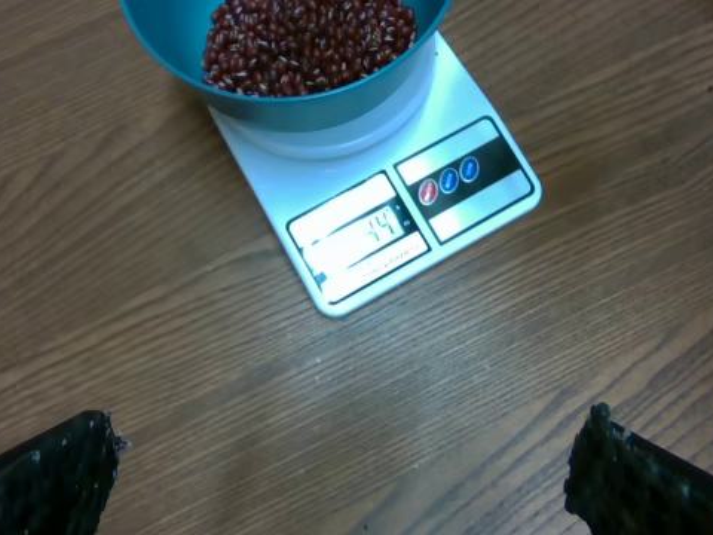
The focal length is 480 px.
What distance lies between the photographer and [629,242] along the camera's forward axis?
0.967 ft

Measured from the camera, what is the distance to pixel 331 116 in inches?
9.41

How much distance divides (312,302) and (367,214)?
6.2 centimetres

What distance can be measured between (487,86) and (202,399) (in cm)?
26.9

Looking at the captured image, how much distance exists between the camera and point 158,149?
0.319m

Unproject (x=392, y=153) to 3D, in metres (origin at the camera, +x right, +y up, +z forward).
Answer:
(0.021, 0.068, 0.288)

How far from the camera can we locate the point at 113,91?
331 mm

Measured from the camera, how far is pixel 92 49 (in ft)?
1.116

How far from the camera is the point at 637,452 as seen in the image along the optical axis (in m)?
0.077

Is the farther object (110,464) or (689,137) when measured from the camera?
(689,137)

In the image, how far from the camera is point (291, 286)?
0.293 meters

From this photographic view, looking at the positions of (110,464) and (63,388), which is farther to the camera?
(63,388)

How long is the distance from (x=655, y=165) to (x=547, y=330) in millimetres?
130

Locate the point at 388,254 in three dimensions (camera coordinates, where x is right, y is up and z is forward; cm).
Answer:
(1.8, 0.7, 28.0)

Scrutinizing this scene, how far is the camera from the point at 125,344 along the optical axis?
287 millimetres

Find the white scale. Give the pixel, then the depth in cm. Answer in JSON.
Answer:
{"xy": [379, 223], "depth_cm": 28.2}

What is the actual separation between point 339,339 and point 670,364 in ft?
0.626

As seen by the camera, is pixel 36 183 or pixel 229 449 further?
pixel 36 183
